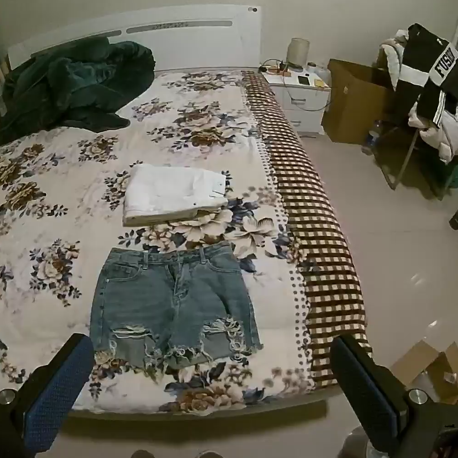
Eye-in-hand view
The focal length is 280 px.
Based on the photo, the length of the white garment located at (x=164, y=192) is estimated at 33.9 centimeters.
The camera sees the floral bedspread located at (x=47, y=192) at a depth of 98.3 centimeters.
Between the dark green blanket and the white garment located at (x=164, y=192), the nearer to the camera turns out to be the white garment.
